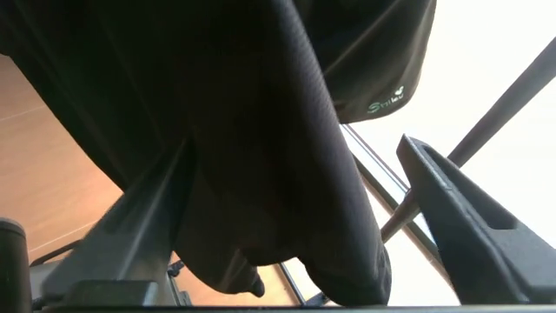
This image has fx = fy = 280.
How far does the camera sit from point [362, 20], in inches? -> Roughly 16.3 in
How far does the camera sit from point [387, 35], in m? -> Roughly 0.425 m
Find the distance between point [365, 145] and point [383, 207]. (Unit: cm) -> Roughly 31.5 cm
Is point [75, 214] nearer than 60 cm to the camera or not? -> No
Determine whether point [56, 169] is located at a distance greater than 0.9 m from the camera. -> Yes
